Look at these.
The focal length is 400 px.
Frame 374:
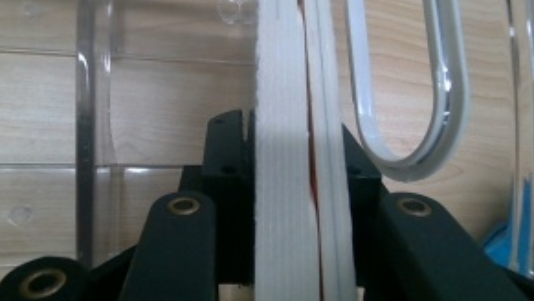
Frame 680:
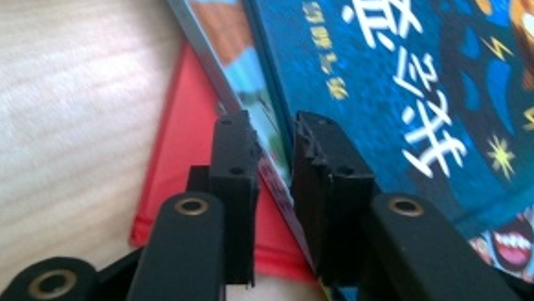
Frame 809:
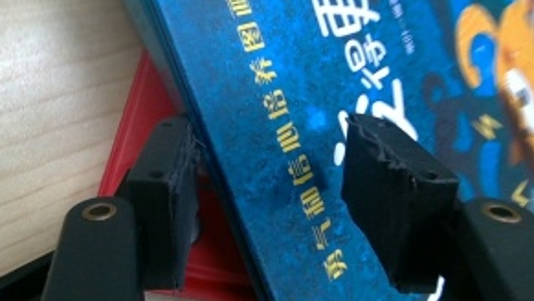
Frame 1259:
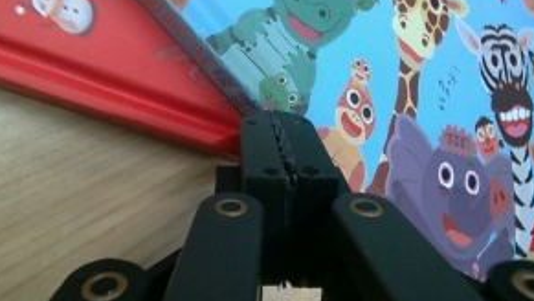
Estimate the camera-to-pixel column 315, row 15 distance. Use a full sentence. The distance between the lens and pixel column 315, row 15 is 4.2 inches.
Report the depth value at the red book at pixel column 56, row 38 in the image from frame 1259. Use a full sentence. The red book at pixel column 56, row 38 in the image from frame 1259 appears at a camera distance of 3.3 inches.
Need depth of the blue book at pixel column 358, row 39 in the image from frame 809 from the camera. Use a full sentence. Relative to the camera, the blue book at pixel column 358, row 39 in the image from frame 809 sits at a depth of 5.3 inches.
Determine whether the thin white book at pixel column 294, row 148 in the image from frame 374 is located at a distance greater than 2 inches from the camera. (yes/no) yes
